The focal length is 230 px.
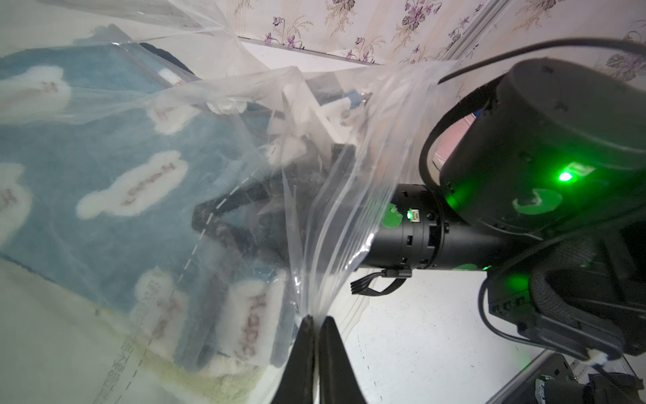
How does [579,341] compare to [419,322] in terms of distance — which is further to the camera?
[419,322]

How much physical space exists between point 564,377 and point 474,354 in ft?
0.625

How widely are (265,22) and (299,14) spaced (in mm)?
80

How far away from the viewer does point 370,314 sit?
0.331 meters

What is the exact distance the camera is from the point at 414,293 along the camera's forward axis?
37.4 centimetres

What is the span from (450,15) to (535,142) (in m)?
0.763

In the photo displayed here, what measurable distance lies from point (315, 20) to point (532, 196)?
59.2cm

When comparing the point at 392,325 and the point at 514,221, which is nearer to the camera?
the point at 514,221

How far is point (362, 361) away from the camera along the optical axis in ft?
0.984

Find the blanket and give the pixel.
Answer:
(105, 158)

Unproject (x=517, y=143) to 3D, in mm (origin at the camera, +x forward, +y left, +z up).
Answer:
(100, -88, 23)

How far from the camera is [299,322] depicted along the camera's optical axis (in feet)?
0.534

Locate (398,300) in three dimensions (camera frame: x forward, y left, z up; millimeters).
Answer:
(357, -124, -150)

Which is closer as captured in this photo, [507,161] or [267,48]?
[507,161]

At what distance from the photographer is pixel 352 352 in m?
0.299

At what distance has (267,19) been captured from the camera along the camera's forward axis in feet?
1.641

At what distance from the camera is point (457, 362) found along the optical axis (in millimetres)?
350

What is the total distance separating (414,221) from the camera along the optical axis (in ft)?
0.474
